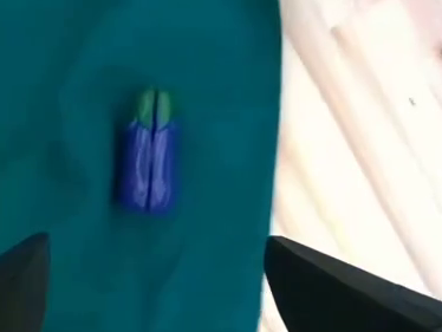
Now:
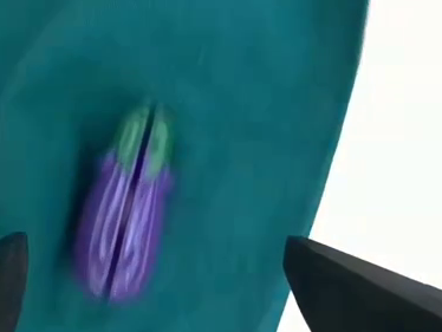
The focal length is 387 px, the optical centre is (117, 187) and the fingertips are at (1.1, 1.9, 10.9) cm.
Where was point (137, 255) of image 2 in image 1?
[164, 181]
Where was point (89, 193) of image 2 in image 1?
[124, 153]
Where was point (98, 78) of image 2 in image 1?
[118, 77]
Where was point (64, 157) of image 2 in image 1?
[104, 131]
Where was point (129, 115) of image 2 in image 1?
[142, 96]
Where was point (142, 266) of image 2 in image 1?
[168, 189]
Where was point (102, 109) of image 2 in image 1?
[123, 97]
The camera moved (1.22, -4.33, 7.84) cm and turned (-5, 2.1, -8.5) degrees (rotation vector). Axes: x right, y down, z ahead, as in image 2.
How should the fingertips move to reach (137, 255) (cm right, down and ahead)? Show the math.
In image 1: (164, 181)
Lens distortion: small
With the camera's turn undone = (164, 181) rotated by (5, -2.1, 8.5) degrees = (153, 153)
Shift in y = 153 − 255 = -102 px
Pixels from centre = 153 − 187 = -34 px
Depth = (focal length × move down − pixels from centre × move ahead) ÷ shift = (387 × (-4.33) − (-34) × 7.84) ÷ (-102) = (-1675.71 − (-266.56)) ÷ (-102) = -1409.15 ÷ (-102) = 13.8 cm
Right of the camera = (x − centre x) × depth ÷ focal length = (137 − 117) × 13.8 ÷ 387 = 0.7 cm
Down from the camera = (y − centre y) × depth ÷ focal length = (255 − 187) × 13.8 ÷ 387 = 2.4 cm
From the fingertips = (right, down, depth) − fingertips = (0.7, 2.4, 13.8) − (1.1, 1.9, 10.9) = (-0.4, 0.5, 2.9) cm
Between the fingers? no
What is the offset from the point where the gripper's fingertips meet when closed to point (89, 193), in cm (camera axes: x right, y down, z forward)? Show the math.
In image 1: (124, 153)
Lens distortion: small
With the camera's turn undone = (124, 153) rotated by (5, -2.1, 8.5) degrees = (117, 119)
Shift in y = 119 − 193 = -74 px
Pixels from centre = 119 − 187 = -68 px
Depth = (focal length × move down − pixels from centre × move ahead) ÷ shift = (387 × (-4.33) − (-68) × 7.84) ÷ (-74) = (-1675.71 − (-533.12)) ÷ (-74) = -1142.59 ÷ (-74) = 15.4 cm
Right of the camera = (x − centre x) × depth ÷ focal length = (89 − 117) × 15.4 ÷ 387 = -1.1 cm
Down from the camera = (y − centre y) × depth ÷ focal length = (193 − 187) × 15.4 ÷ 387 = 0.2 cm
From the fingertips = (right, down, depth) − fingertips = (-1.1, 0.2, 15.4) − (1.1, 1.9, 10.9) = (-2.2, -1.7, 4.5) cm
Between the fingers? no
